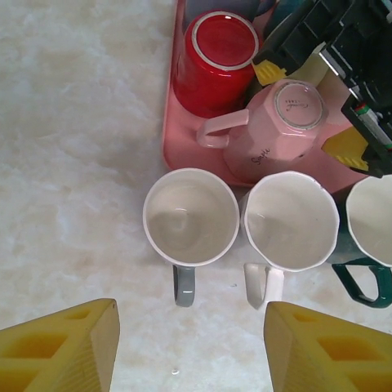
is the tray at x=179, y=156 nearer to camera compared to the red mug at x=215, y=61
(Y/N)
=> N
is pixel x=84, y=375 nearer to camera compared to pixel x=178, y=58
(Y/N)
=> Y
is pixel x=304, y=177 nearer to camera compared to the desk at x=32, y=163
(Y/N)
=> Y
